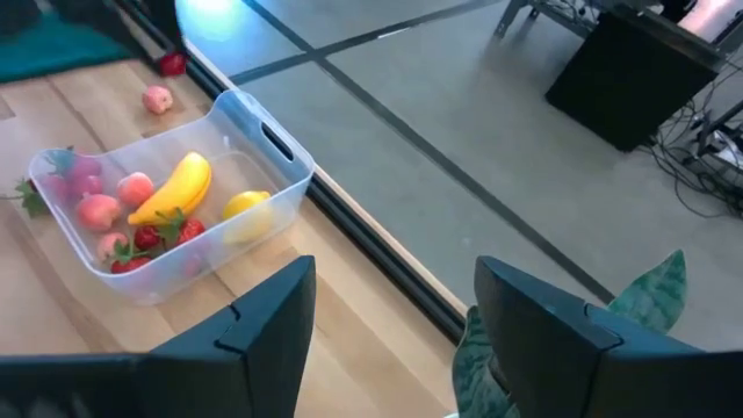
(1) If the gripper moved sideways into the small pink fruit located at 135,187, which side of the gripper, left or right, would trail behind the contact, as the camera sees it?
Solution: right
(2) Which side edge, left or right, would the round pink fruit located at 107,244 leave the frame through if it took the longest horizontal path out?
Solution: right
